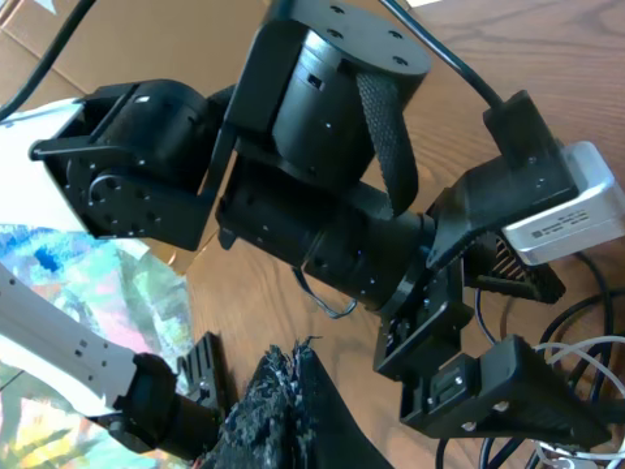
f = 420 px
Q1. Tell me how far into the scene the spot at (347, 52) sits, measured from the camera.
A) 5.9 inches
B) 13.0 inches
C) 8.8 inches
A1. A

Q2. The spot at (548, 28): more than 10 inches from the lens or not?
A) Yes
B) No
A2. A

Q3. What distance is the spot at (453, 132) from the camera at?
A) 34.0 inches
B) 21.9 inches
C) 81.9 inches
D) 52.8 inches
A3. B

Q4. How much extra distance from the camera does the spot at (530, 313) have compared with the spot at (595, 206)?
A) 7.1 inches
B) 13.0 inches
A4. A

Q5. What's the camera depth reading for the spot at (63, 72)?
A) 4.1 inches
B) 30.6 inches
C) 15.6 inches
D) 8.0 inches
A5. B

